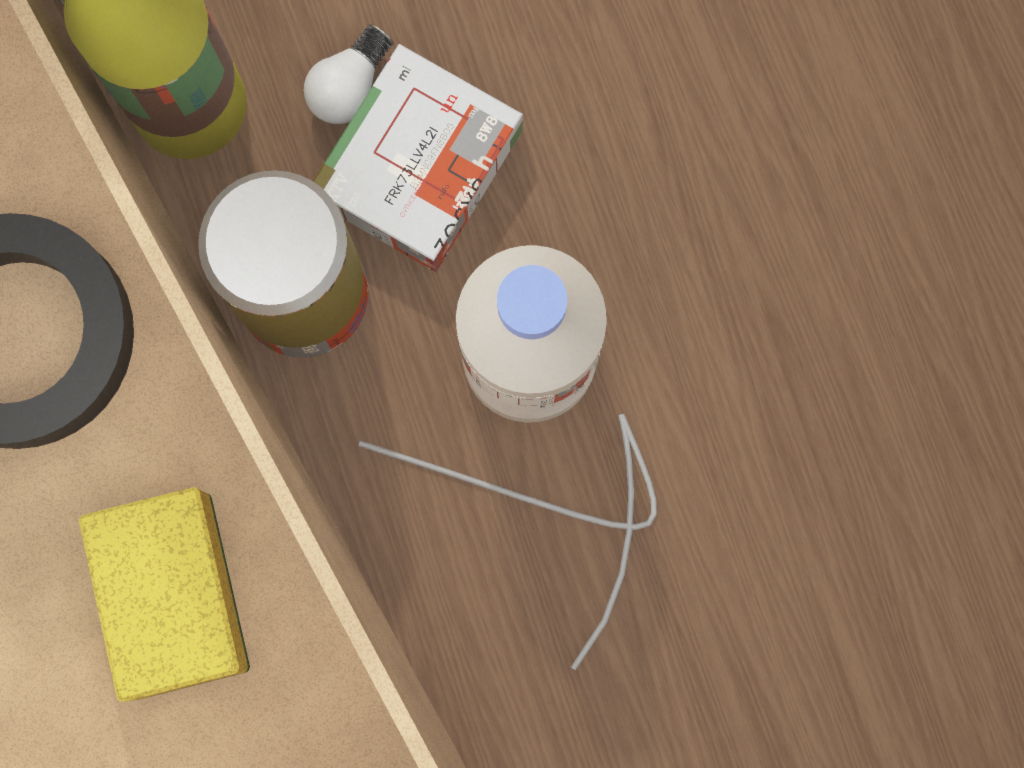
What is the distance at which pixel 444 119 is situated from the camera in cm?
88.1

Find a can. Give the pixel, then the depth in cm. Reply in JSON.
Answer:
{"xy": [284, 263], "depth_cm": 77.5}

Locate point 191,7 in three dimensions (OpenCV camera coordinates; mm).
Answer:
(-141, -165, 770)

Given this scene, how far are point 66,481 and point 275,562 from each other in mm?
113

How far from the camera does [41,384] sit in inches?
34.96

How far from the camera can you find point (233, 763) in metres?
0.86

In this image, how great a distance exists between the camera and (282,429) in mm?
877

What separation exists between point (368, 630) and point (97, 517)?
185 mm

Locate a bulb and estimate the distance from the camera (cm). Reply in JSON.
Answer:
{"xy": [345, 77], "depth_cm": 88.0}

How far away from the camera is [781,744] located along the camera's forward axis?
33.99 inches

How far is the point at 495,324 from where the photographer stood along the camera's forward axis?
76.7 centimetres

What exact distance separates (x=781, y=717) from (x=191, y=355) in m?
0.35

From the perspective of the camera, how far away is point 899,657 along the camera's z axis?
86.9 cm

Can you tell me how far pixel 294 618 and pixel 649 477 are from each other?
0.624ft

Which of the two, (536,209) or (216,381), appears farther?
(536,209)

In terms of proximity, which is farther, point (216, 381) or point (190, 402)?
point (190, 402)

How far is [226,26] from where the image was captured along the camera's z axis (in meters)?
0.92

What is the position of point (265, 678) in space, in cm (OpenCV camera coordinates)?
(-12.2, 14.5, 86.6)
